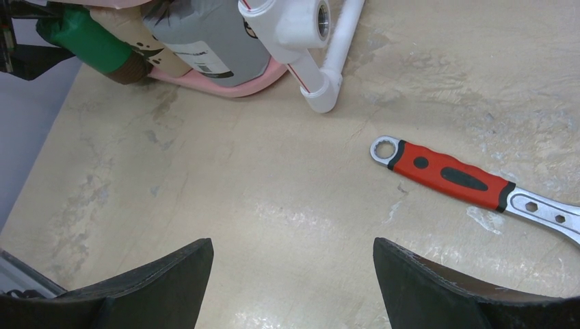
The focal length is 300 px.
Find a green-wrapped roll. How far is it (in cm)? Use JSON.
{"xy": [73, 32], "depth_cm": 38.7}
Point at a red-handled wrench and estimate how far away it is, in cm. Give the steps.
Location: (425, 166)
Edges: (472, 203), (484, 171)
Apparent size = √((484 - 472)² + (203 - 171)²) = 34 px
Physical size ≈ 3.1 cm
Distance = focal length · physical size / apparent size = 300 · 3.1 / 34 = 27.4 cm
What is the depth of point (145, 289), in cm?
7.9
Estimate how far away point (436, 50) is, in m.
0.34
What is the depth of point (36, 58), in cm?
39.3
